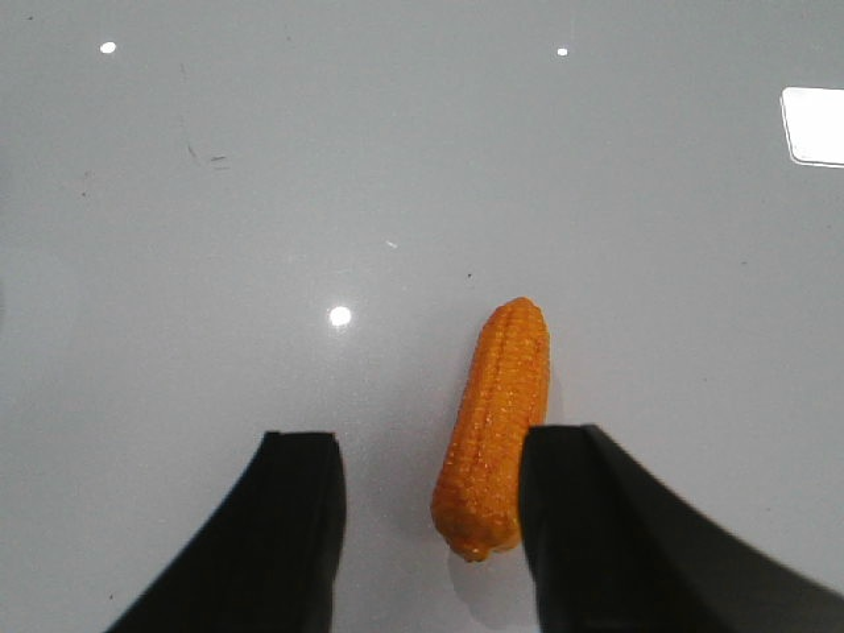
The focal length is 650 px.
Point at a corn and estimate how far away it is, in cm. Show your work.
Location: (505, 396)
Endpoints: (468, 559), (520, 298)
Size in pixels = sqrt((520 - 468)**2 + (559 - 298)**2) = 266 px
Physical size ~ 13.5 cm
Depth = focal length * physical size / size in pixels = 650 * 13.5 / 266 = 33.0 cm
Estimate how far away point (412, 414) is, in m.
0.35
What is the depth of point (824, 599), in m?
0.07
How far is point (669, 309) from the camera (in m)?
0.37
